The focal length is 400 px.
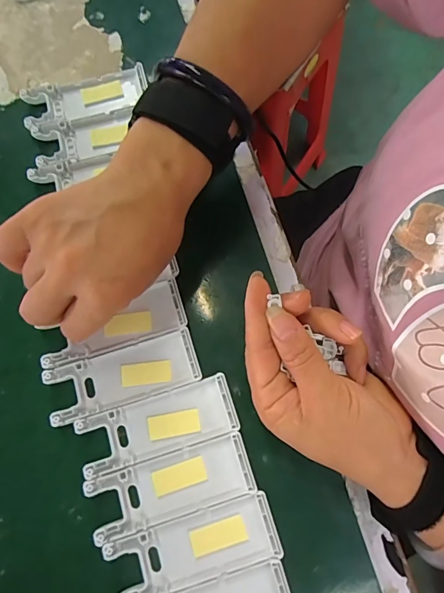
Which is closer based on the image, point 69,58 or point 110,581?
point 110,581

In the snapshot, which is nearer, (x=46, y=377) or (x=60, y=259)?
(x=60, y=259)

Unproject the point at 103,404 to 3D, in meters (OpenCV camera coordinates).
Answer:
(-0.083, 0.075, 0.276)

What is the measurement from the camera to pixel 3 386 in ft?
0.937

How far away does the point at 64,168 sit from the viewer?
0.318m

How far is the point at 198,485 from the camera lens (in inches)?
10.26

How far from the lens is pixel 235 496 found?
25.6 centimetres

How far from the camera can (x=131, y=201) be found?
222 millimetres

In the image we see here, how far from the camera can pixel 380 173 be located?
0.236m

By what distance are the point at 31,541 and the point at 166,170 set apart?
252 millimetres

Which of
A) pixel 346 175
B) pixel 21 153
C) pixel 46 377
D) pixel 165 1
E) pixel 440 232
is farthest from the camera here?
pixel 346 175

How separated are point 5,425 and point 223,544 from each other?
0.168m

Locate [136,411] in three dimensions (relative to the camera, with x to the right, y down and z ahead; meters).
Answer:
(-0.059, 0.080, 0.274)

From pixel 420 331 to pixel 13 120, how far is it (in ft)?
1.165

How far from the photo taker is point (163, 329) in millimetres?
287

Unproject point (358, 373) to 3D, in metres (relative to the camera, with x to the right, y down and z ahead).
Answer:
(0.084, 0.047, 0.244)

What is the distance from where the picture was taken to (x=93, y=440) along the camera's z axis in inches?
10.56

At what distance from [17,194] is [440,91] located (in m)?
0.305

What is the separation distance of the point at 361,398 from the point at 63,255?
0.178 m

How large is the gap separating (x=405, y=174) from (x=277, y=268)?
116 mm

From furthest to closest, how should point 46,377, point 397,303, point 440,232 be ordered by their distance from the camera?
point 46,377 → point 397,303 → point 440,232

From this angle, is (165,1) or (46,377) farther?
(165,1)

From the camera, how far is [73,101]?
34.3 cm
